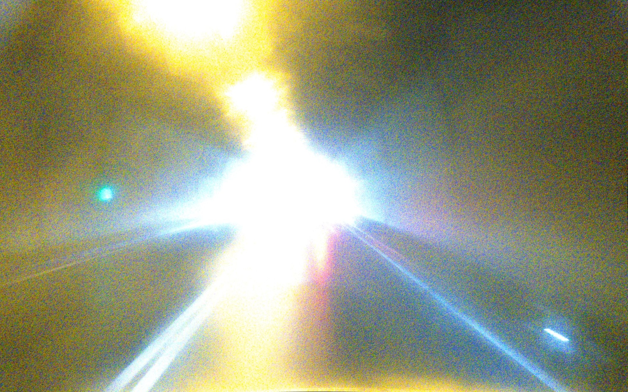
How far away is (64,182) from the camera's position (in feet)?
48.4

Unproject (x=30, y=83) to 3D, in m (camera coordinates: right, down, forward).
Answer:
(-6.64, -2.40, 12.16)

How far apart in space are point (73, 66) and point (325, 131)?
1995 centimetres

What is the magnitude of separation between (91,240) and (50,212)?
2.09 m

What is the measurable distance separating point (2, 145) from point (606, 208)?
11.7 meters

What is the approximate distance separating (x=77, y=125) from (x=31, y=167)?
2.48m

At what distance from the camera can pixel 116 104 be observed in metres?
17.4

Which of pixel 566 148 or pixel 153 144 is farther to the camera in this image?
pixel 153 144

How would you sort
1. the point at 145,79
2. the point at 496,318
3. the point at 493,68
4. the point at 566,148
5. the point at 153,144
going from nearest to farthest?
the point at 496,318
the point at 566,148
the point at 493,68
the point at 145,79
the point at 153,144

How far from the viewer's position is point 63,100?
46.5 feet

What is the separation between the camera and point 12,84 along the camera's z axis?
11694mm

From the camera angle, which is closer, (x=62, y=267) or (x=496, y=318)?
(x=496, y=318)

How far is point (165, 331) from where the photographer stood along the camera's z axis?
6240 mm

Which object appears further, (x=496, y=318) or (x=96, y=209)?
(x=96, y=209)

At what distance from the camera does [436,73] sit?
1358cm

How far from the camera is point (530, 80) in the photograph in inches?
342

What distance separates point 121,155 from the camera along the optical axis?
1899 centimetres

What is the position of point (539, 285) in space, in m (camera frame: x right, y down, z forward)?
(3.26, 1.31, 7.81)

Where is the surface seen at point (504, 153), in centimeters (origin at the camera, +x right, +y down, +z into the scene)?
(357, -72, 1018)

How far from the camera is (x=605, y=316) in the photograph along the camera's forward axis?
19.5ft

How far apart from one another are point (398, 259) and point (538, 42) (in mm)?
5723

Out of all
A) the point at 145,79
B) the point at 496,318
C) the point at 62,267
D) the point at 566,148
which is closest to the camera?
the point at 496,318

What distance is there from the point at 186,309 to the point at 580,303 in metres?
4.95
